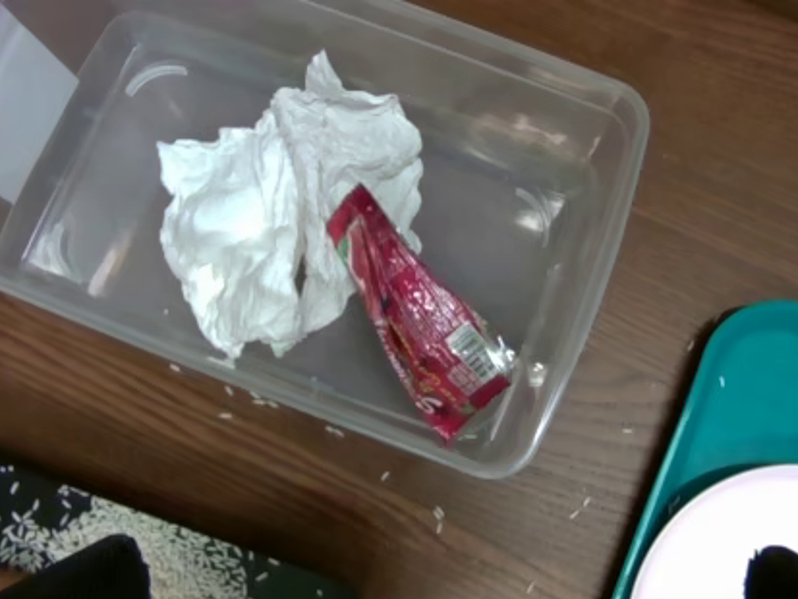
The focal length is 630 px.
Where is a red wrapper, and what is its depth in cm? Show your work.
Location: (443, 350)
Endpoints: (327, 227), (485, 404)
Span in pixels = sqrt((485 - 327)**2 + (404 - 227)**2) = 237 px
Real span ~ 12.9 cm
Distance = focal length * real span / span in pixels = 630 * 12.9 / 237 = 34.3 cm
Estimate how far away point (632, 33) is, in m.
0.404
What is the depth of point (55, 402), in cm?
36.0
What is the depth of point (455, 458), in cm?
33.1
